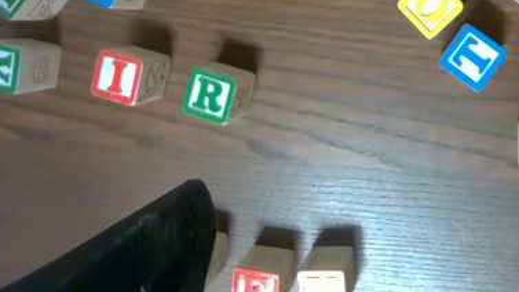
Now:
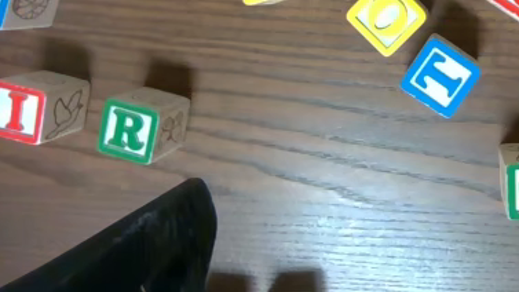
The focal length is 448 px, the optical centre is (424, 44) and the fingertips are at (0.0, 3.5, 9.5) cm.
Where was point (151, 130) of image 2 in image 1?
[228, 95]
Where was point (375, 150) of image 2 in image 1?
[412, 123]
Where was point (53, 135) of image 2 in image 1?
[143, 99]
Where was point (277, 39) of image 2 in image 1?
[333, 25]
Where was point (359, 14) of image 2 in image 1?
[408, 3]
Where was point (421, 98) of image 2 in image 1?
[457, 74]
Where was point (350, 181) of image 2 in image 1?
[389, 148]
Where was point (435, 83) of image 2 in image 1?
[469, 61]
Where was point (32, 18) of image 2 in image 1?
[131, 0]
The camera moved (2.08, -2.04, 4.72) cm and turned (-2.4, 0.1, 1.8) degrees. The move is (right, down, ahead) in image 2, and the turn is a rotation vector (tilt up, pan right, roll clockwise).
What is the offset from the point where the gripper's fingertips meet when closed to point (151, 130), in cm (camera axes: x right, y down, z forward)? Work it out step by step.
In image 1: (228, 95)
Lens distortion: small
With the camera's turn undone = (228, 95) rotated by (2.4, -0.1, -1.8) degrees = (229, 82)
Shift in x = 229 - 151 = 78 px
Pixels from centre = 229 - 424 = -195 px
Depth = (focal length · move right - pixels from centre · move ahead) / shift = (448 · 2.08 - (-195) · 4.72) / 78 = (931.84 - (-920.4)) / 78 = 1852.24 / 78 = 23.7 cm
Right of the camera ≈ -14.6 cm
Down from the camera ≈ 4.6 cm
From the fingertips = (right, down, depth) - fingertips = (-14.6, 4.6, 23.7) - (0.0, 3.5, 9.5) = (-14.6, 1.1, 14.2) cm
Would closing now pinch that exact spot? no
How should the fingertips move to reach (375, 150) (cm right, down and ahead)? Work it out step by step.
In image 1: (412, 123)
Lens distortion: small
With the camera's turn undone = (412, 123) rotated by (2.4, -0.1, -1.8) degrees = (413, 104)
Shift in y = 104 - 150 = -46 px
Pixels from centre = 104 - 44 = 60 px
Depth = (focal length · move down - pixels from centre · move ahead) / shift = (448 · (-2.04) - 60 · 4.72) / (-46) = (-913.92 - 283.2) / (-46) = -1197.12 / (-46) = 26.0 cm
Right of the camera = (x - centre x) · depth / focal length = (375 - 424) · 26.0 / 448 = -2.8 cm
Down from the camera = (y - centre y) · depth / focal length = (150 - 44) · 26.0 / 448 = 6.2 cm
From the fingertips = (right, down, depth) - fingertips = (-2.8, 6.2, 26.0) - (0.0, 3.5, 9.5) = (-2.8, 2.7, 16.5) cm
Would closing now pinch that exact spot? no
